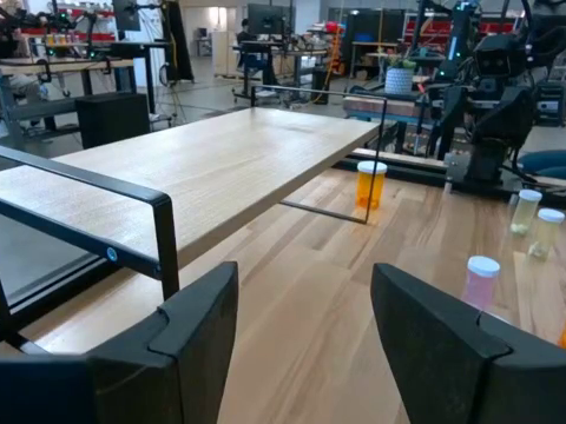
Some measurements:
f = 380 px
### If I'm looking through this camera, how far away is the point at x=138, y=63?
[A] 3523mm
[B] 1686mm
A

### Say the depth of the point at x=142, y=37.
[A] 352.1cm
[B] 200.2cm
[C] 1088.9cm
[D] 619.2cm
A

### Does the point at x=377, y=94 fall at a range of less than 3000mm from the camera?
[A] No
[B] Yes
B

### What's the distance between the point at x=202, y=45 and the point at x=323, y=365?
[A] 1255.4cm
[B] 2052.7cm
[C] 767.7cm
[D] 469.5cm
D

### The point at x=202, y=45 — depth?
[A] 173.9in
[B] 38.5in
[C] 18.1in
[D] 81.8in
A

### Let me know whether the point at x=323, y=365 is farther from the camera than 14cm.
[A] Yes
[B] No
A

